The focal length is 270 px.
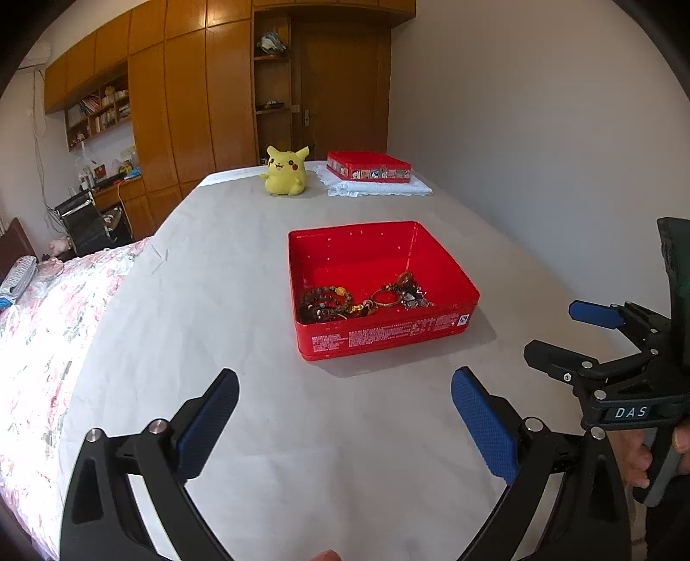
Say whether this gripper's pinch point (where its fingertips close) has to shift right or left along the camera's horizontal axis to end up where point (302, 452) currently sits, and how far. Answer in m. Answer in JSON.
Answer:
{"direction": "left", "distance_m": 0.044}

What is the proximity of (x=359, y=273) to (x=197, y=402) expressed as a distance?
0.404 meters

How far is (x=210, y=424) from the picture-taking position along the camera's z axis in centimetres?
8.0

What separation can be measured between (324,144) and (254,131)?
3.000 feet

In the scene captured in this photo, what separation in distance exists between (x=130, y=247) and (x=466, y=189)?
2.135 meters

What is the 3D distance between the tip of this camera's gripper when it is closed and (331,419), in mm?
170

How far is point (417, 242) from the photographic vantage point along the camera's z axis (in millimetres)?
496

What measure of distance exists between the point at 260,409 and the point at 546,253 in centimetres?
127.9

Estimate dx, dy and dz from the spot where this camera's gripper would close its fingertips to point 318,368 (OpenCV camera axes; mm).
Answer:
(-33, 58, 187)

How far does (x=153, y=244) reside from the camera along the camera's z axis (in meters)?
0.557

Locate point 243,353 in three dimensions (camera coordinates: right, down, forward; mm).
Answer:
(-136, 79, 329)

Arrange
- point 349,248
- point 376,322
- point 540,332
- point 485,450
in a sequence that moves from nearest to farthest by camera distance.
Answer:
point 485,450
point 376,322
point 540,332
point 349,248

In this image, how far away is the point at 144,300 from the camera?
1.304ft

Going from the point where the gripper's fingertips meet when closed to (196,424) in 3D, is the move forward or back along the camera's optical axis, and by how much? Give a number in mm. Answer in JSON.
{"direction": "back", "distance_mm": 60}

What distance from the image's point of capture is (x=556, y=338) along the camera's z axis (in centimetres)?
34.5

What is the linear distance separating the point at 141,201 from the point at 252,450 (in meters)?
2.569

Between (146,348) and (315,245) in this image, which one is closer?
(146,348)

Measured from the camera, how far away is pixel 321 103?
2.150m

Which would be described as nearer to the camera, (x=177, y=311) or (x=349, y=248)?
(x=177, y=311)

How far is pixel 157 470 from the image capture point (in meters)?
0.045

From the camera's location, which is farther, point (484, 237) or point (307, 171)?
point (307, 171)

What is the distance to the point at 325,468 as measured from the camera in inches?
8.75

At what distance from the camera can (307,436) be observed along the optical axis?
0.249 m

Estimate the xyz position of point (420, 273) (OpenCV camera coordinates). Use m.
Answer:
(0.138, -0.037, 0.469)

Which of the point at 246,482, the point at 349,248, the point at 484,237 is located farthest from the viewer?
the point at 484,237

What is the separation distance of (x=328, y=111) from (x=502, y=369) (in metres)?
2.765

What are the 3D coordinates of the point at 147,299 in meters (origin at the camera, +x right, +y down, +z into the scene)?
(-0.375, 0.011, 0.399)
